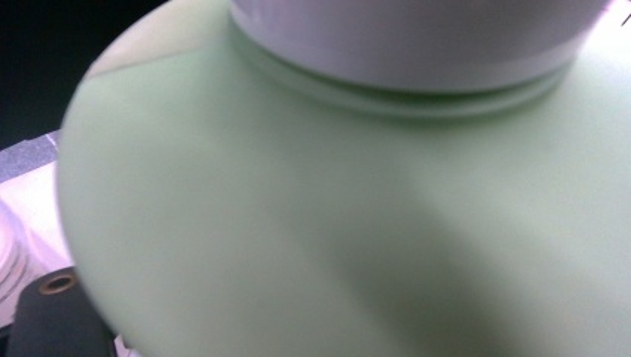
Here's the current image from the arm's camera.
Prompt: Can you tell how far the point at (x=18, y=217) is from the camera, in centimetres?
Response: 33.8 cm.

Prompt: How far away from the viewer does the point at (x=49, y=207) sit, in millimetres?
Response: 349 mm.

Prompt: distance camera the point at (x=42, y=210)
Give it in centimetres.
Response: 34.7 cm.

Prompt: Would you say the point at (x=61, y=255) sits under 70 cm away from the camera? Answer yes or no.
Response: Yes.

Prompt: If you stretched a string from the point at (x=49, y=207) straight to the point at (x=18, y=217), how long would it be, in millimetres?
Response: 28 mm.

